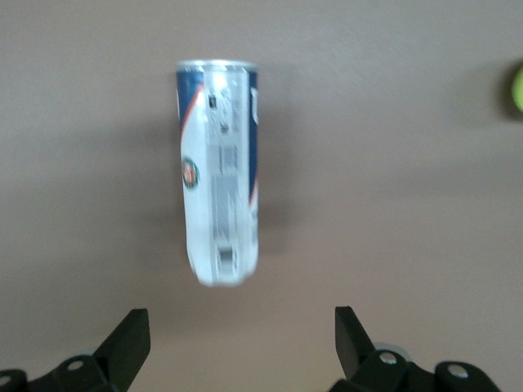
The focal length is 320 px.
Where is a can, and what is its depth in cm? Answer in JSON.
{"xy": [217, 171], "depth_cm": 27.4}
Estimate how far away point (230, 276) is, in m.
0.311
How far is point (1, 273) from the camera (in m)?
0.380
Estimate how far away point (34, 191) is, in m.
0.348
